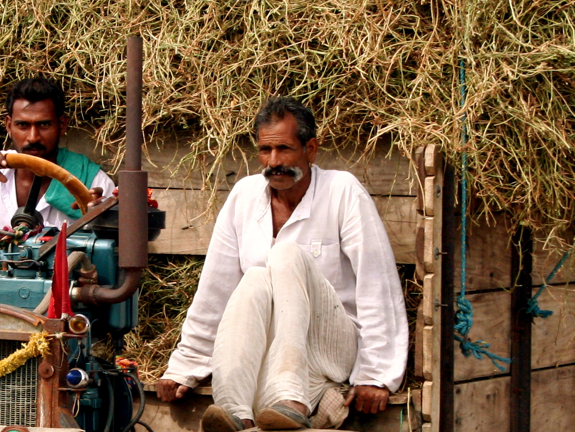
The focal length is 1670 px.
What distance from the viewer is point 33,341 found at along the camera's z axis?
476 centimetres

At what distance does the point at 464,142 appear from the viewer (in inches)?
216

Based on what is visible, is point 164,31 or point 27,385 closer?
point 27,385

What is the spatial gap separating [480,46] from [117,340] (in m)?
1.55

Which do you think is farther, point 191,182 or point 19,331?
point 191,182

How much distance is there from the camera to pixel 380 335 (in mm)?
5494

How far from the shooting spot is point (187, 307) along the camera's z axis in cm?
659

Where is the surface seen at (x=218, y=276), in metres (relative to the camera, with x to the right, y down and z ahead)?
(-0.24, 0.21, 5.85)

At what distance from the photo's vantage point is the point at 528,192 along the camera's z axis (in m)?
5.51

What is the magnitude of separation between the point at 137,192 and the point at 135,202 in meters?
0.03

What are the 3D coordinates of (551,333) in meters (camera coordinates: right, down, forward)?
(0.95, 0.42, 6.15)

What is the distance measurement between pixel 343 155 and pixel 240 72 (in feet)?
1.57

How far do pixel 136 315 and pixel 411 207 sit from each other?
105cm

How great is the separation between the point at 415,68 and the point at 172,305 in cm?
148

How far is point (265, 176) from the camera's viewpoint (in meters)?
5.70

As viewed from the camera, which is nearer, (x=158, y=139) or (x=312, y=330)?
(x=312, y=330)

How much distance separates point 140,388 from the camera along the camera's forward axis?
17.9 feet

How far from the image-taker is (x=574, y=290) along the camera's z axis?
248 inches

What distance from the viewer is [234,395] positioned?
17.5ft

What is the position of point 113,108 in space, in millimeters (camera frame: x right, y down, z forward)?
(-675, -419, 6506)

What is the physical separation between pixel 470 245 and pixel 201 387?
1.04 metres
